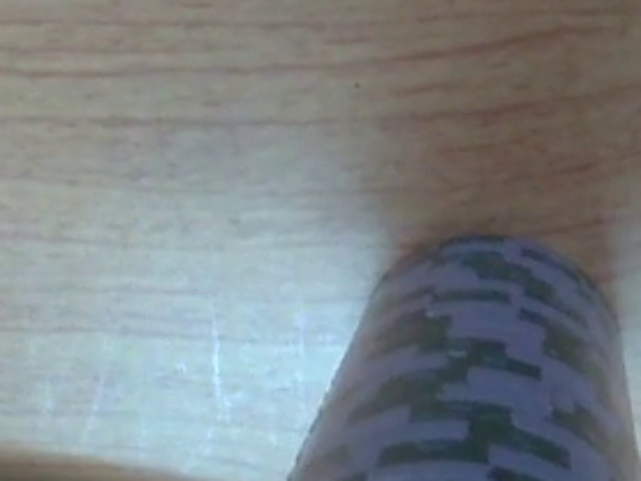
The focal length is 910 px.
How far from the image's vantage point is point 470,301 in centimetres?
10.9

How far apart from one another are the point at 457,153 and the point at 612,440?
0.051 meters

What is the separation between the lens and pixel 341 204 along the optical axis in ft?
0.439

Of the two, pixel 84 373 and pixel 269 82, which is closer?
pixel 269 82

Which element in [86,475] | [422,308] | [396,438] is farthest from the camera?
[86,475]

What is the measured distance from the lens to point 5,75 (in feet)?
0.455

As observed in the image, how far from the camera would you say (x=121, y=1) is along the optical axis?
5.15 inches

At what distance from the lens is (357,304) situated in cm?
13.9

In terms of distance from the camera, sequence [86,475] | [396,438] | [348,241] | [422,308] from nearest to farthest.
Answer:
1. [396,438]
2. [422,308]
3. [348,241]
4. [86,475]

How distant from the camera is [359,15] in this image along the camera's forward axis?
0.123m

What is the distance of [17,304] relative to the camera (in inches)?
6.00

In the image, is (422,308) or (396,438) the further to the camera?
(422,308)

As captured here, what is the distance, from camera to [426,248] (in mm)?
132

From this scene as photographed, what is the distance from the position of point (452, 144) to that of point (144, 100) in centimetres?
4.5

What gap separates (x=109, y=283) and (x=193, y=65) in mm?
38

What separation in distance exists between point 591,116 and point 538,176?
11mm

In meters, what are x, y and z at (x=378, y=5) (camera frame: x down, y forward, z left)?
(-0.031, 0.123, -0.008)

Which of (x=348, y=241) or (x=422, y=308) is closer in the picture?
(x=422, y=308)

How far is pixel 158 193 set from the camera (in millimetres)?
140

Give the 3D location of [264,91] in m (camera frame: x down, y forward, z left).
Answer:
(-0.021, 0.130, 0.007)

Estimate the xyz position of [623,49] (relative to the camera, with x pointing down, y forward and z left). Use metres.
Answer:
(-0.025, 0.117, -0.040)

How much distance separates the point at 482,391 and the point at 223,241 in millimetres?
62

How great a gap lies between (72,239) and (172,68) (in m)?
0.033
